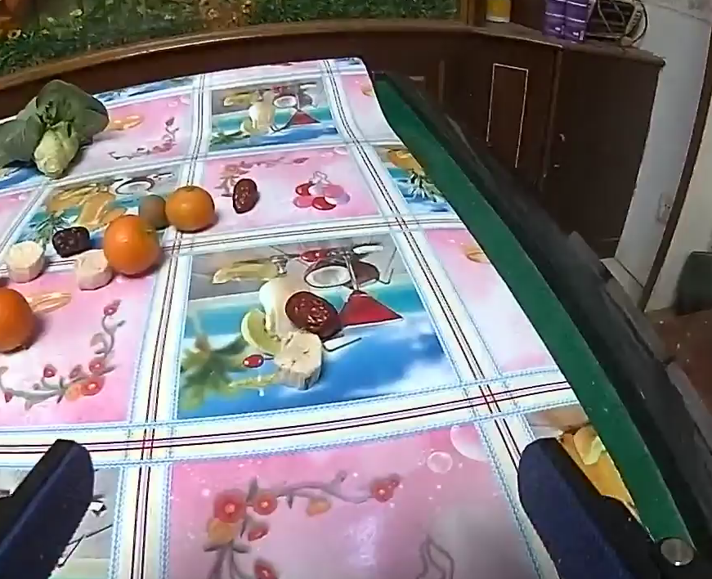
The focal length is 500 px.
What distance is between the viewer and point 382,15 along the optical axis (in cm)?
124.4

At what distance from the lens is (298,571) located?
140 millimetres

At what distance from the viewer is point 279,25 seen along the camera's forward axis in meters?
1.168

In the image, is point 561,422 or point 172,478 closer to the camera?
point 172,478

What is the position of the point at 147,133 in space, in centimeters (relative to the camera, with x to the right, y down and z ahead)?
(-21.9, -16.9, 48.7)

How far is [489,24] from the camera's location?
4.289 feet

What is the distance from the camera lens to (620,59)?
3.813ft

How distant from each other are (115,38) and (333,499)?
1.352m

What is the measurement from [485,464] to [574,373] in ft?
0.256

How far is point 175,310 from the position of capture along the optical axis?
0.262m

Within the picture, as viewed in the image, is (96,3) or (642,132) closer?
(96,3)

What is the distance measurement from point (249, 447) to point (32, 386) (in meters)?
0.116

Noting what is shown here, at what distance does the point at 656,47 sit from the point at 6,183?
1.619 m

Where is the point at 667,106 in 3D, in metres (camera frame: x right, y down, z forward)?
(0.940, -0.540, 1.220)

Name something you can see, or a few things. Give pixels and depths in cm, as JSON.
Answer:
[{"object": "leafy green vegetable", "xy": [52, 117], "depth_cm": 41.0}]

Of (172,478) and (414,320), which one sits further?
(414,320)

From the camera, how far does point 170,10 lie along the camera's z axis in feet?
3.658

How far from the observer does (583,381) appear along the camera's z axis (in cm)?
22.2
